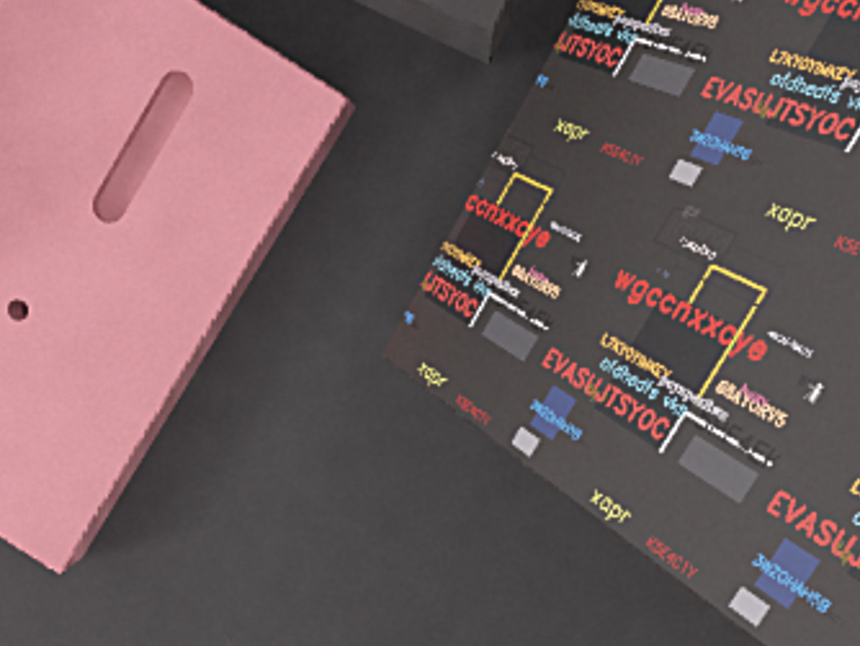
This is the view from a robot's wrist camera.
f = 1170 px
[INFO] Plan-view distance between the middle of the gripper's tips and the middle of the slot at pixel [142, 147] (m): 0.106m
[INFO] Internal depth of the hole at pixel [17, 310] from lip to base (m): 0.008m
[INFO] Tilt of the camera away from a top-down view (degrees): 4 deg
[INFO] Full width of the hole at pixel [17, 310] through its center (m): 0.005m
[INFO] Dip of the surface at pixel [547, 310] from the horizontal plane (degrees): 49 deg
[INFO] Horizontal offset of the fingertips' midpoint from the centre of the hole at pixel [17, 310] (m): 0.106m
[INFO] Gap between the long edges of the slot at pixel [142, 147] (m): 0.007m
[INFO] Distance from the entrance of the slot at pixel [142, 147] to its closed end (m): 0.004m
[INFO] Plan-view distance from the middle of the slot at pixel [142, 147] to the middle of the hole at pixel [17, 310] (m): 0.044m
